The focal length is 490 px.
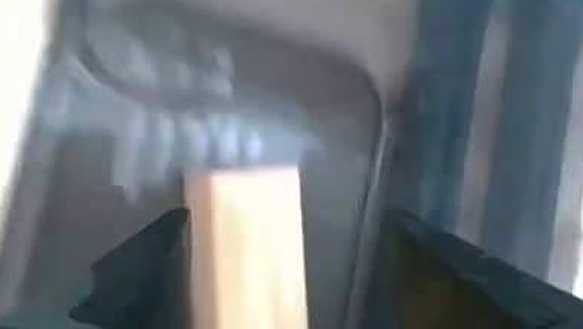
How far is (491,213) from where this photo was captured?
0.826 ft

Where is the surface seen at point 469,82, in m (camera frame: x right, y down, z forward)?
(0.086, -0.040, 0.246)

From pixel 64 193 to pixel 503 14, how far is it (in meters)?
0.23

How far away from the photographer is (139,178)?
17.3 cm

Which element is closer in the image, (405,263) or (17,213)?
(405,263)

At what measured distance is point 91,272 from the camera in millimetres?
71

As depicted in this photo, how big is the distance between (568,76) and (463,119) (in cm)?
8.0

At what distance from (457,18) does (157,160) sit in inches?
6.37

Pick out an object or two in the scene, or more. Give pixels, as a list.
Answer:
- bare wood block [246,270]

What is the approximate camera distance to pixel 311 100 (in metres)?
0.20

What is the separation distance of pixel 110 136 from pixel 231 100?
48mm

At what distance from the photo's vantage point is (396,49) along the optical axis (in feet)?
0.74

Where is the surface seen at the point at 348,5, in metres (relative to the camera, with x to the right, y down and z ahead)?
(0.025, -0.070, 0.215)

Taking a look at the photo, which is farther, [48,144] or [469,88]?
[469,88]

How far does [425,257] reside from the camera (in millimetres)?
87

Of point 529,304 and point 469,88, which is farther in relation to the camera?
point 469,88

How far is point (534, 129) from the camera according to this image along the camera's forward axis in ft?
0.87

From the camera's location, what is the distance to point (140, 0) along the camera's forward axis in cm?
17.3
